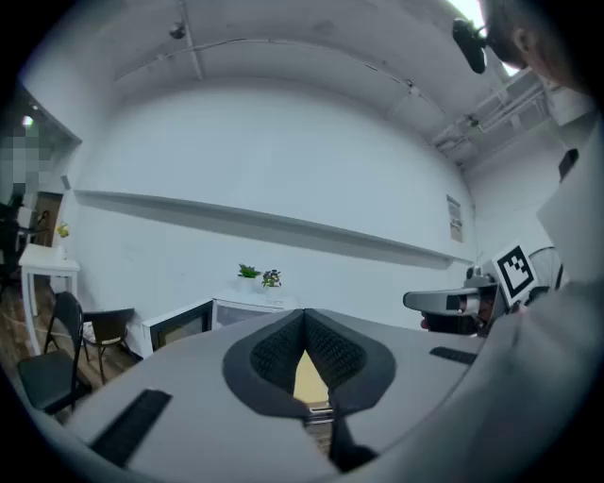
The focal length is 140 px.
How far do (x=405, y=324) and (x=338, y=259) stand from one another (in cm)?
100.3

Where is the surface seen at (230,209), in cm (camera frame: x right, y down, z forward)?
(-47.7, -21.2, 88.0)

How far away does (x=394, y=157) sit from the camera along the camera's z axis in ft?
3.647

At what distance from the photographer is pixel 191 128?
839 millimetres

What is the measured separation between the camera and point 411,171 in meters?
1.137

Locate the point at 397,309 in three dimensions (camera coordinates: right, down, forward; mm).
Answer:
(885, 636, 1106)

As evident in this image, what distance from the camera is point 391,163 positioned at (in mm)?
1090

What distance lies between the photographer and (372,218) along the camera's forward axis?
3.186 feet

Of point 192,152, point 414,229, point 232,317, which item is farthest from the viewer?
point 414,229

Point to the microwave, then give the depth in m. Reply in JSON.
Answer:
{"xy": [240, 308], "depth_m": 0.617}

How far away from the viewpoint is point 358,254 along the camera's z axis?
108.8cm

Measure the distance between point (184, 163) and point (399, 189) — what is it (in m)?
1.753

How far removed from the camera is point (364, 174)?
1.014m

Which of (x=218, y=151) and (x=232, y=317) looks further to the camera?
(x=218, y=151)

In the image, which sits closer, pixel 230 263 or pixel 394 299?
pixel 230 263

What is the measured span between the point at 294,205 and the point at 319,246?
1.170 ft

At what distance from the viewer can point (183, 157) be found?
31.70 inches

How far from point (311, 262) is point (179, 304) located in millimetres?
1051
